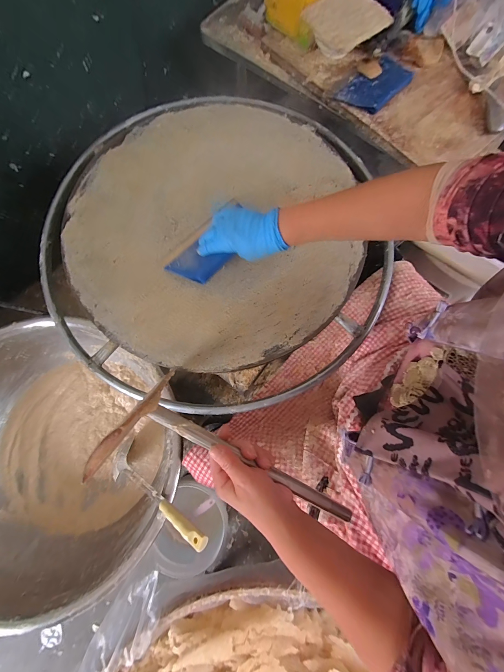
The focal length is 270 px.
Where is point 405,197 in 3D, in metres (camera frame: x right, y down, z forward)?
(0.190, -0.172, 0.336)

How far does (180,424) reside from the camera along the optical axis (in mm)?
321

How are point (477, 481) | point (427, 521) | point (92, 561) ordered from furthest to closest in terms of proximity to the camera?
point (92, 561), point (427, 521), point (477, 481)

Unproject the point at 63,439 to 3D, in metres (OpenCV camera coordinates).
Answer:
(-0.515, 0.282, 0.742)

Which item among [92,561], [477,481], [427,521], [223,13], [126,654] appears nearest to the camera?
[477,481]

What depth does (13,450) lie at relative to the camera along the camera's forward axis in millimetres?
730

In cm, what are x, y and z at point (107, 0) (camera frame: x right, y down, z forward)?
(-36.8, -85.3, 69.3)

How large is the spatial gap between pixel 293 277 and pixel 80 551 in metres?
0.799

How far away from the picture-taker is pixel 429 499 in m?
0.199

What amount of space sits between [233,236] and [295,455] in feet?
1.300

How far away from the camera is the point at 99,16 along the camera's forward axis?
0.699 metres

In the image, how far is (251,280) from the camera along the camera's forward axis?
502 millimetres

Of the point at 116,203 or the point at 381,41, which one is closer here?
the point at 116,203

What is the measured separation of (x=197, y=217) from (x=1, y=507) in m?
0.853

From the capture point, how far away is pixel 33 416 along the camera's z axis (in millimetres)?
767

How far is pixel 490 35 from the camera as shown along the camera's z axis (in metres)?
0.596

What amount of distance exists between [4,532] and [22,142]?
101.1 cm

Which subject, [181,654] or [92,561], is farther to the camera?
[92,561]

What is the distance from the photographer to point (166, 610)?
0.497 metres

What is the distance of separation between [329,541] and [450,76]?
96.8 centimetres

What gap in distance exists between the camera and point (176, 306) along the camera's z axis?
0.492 m

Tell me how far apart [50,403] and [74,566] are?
0.404 metres

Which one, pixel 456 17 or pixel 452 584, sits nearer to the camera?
pixel 452 584
